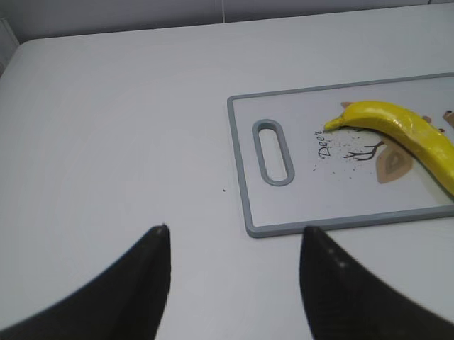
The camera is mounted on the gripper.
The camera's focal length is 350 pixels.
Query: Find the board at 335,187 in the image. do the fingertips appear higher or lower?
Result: Lower.
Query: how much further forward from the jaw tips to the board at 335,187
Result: 26.3 centimeters.
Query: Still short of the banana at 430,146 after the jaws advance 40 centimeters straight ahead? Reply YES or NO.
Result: NO.
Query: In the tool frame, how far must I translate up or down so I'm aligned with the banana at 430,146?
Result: Down: 5.3 centimeters.
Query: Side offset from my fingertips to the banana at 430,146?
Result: Right: 22.4 centimeters.
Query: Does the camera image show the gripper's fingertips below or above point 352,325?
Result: Above.
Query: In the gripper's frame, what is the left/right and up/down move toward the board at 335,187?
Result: Right: 11.8 centimeters, then down: 9.7 centimeters.
